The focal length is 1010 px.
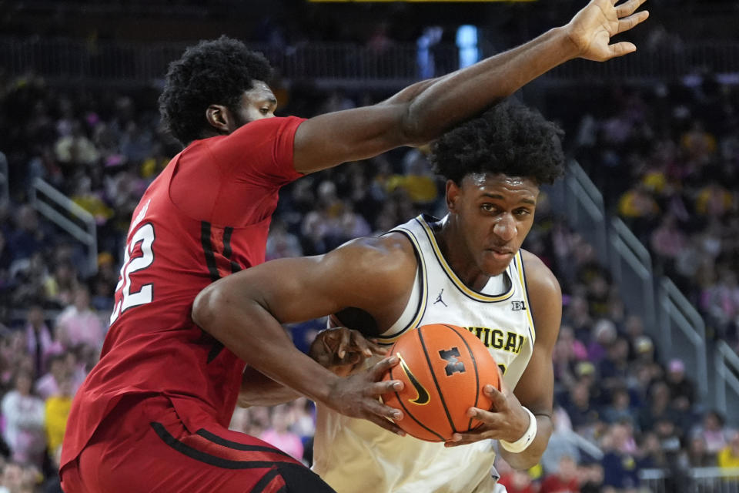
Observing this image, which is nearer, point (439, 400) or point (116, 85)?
point (439, 400)

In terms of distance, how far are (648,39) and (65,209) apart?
1110cm

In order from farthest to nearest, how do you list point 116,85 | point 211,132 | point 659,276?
point 116,85, point 659,276, point 211,132

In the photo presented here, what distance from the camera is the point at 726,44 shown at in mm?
17281

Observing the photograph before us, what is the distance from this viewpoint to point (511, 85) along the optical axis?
324 centimetres

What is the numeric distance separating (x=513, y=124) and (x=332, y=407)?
1137 millimetres

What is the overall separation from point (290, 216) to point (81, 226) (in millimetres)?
2480

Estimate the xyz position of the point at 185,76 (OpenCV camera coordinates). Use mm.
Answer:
(-713, -659, 3924)

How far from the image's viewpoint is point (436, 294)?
137 inches

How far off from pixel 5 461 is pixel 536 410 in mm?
5198

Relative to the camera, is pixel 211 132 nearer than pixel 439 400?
No

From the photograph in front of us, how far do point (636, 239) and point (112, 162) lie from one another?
7026 mm

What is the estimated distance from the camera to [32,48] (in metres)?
14.9

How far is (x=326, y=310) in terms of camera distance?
10.8 ft

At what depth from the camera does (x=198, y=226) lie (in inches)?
129

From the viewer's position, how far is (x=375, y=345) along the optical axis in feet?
11.2

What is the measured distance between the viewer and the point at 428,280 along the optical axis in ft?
11.4

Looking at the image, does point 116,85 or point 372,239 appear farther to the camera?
point 116,85

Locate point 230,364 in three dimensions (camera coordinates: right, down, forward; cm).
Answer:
(-46, 39, 336)

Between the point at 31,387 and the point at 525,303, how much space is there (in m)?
6.10

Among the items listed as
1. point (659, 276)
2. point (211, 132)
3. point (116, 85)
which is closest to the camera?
point (211, 132)

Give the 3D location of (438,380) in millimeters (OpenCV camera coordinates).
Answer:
(201, 392, 2951)

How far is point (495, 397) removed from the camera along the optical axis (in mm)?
2996
